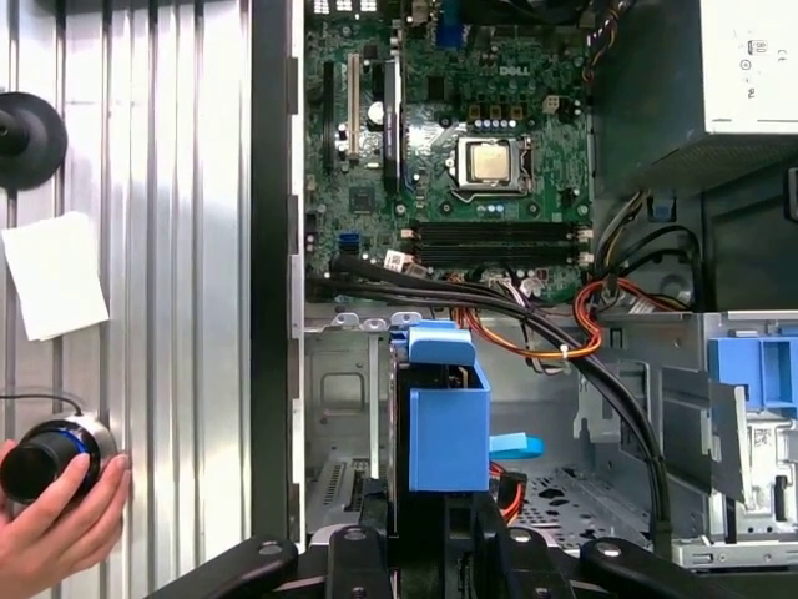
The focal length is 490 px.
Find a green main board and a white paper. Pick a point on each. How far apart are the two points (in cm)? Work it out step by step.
Green main board: at (541, 65), depth ≈ 42.5 cm
White paper: at (51, 255), depth ≈ 41.6 cm
Difference across the image ≈ 45.1 cm
Depth difference = 42.5 - 41.6 = 0.9 cm
Total distance = √(difference across the image² + depth difference²) = √(45.1² + 0.9²) = 45.1 cm
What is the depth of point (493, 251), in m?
0.413
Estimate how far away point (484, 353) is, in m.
0.431
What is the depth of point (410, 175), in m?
0.416
